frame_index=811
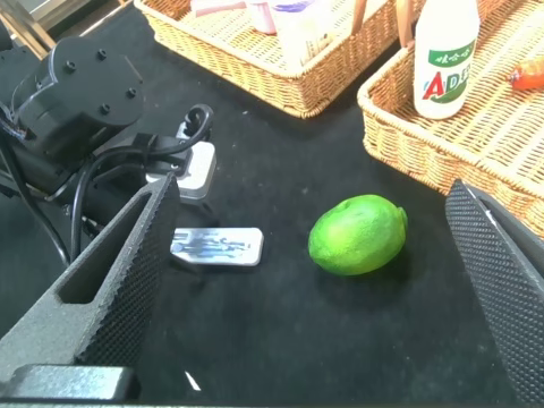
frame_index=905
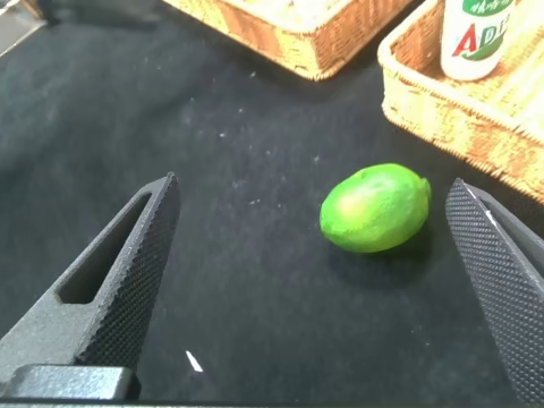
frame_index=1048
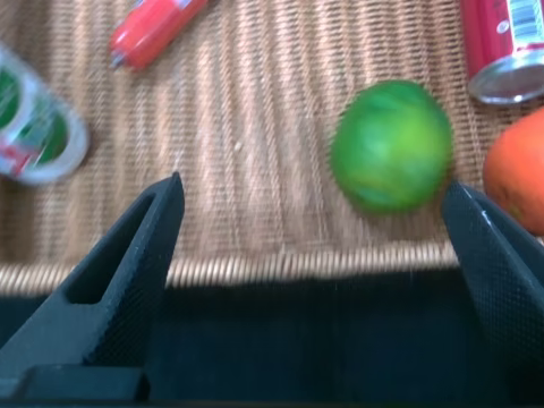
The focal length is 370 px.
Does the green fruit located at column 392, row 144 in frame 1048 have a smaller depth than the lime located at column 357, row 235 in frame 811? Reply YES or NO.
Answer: YES
